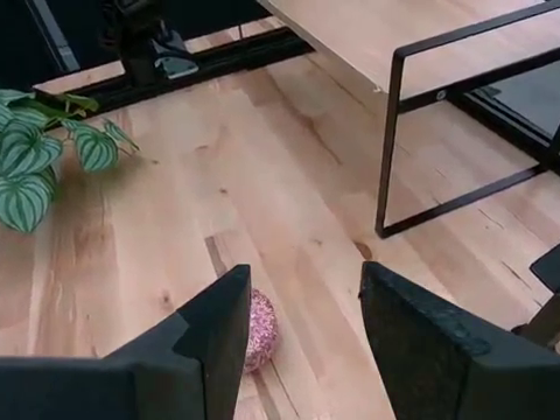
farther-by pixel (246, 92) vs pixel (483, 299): 27.3cm
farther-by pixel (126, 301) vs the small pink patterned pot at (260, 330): 7.6cm
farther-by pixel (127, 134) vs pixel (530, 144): 12.6cm
